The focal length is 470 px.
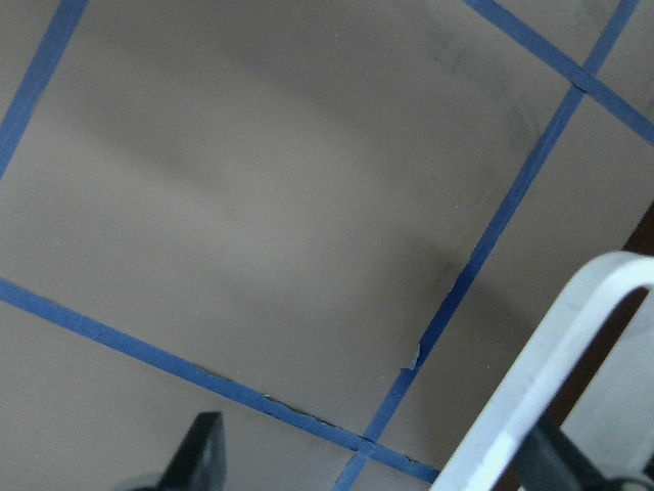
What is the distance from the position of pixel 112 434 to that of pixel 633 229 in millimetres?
324

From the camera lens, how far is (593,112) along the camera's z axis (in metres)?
0.269

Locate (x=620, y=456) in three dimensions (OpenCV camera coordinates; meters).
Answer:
(0.107, 0.079, 0.174)

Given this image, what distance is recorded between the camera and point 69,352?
242mm

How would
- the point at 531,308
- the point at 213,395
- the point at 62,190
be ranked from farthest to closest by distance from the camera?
the point at 531,308, the point at 213,395, the point at 62,190

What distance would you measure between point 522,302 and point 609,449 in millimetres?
116

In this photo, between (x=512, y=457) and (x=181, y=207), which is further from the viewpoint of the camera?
(x=181, y=207)

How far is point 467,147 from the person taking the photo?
259 millimetres

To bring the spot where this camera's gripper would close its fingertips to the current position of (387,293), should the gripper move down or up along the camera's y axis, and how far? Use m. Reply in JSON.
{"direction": "up", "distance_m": 0.031}

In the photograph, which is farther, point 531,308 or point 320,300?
point 531,308

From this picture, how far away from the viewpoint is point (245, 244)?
0.813 feet

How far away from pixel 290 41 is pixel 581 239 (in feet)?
0.664

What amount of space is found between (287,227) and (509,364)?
6.37 inches

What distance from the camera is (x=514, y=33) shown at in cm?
25.2

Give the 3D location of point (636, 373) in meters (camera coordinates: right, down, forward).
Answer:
(0.115, 0.050, 0.178)

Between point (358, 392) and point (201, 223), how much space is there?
5.18 inches

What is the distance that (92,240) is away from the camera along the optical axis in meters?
0.234

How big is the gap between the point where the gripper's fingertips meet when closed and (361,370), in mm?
115

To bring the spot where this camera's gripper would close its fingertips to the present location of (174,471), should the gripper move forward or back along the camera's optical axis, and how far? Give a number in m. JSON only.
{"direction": "back", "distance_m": 0.048}

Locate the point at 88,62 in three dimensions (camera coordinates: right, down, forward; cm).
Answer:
(-11.3, -8.3, 21.8)

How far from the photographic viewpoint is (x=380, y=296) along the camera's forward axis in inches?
10.51

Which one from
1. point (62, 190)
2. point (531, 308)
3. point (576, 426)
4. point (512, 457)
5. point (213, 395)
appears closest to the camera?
point (512, 457)

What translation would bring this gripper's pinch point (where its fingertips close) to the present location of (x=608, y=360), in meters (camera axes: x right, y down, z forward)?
(0.096, -0.014, 0.023)

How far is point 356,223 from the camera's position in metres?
0.256

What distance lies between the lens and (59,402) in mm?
246

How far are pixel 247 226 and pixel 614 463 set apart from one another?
188mm
